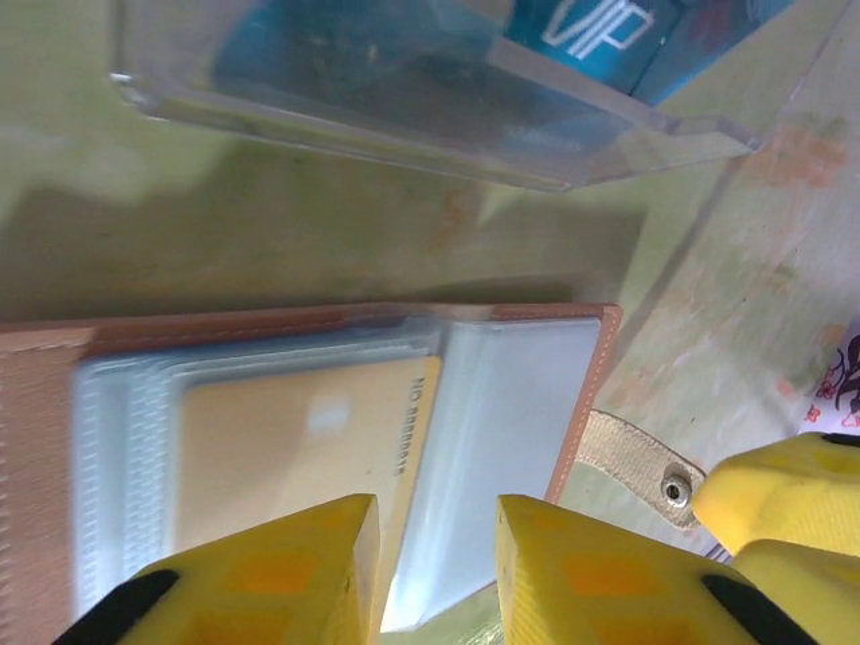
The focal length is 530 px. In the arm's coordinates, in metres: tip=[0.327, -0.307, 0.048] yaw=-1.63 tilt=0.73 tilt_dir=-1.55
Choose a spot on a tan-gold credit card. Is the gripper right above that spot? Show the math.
Tan-gold credit card: pixel (303, 444)
Spot straight below the gripper: (369, 431)
Gap right in the image ≈ -0.014 m
Gap up in the image ≈ 0.004 m
Image right, in the arm's axes = (cos(yaw), sin(yaw)) = (cos(-1.63), sin(-1.63)) = (-0.059, -0.998)
Image up, in the arm's axes = (-sin(yaw), cos(yaw)) = (0.998, -0.059)
Move = gap right × image right + gap up × image up = -0.014 × (-0.059, -0.998) + 0.004 × (0.998, -0.059) = (0.005, 0.014) m
New position = tip + move = (0.327, -0.307) + (0.005, 0.014) = (0.332, -0.293) m
Distance to move = √(0.005² + 0.014²) = 0.015 m
Lined up (within 0.02 m)? 0.015 < 0.02, so yes
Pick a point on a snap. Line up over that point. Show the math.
Snap: pixel (676, 489)
Spot straight below the gripper: (369, 431)
Gap right in the image ≈ 0.093 m
Gap up in the image ≈ -0.052 m
Image right, in the arm's axes = (cos(yaw), sin(yaw)) = (cos(-1.63), sin(-1.63)) = (-0.059, -0.998)
Image up, in the arm's axes = (-sin(yaw), cos(yaw)) = (0.998, -0.059)
Move = gap right × image right + gap up × image up = 0.093 × (-0.059, -0.998) + (-0.052) × (0.998, -0.059) = (-0.057, -0.090) m
New position = tip + move = (0.327, -0.307) + (-0.057, -0.090) = (0.270, -0.397) m
Distance to move = √((-0.057)² + (-0.090)²) = 0.107 m
Lined up already (within 0.02 m)? 0.107 ≥ 0.02, so no
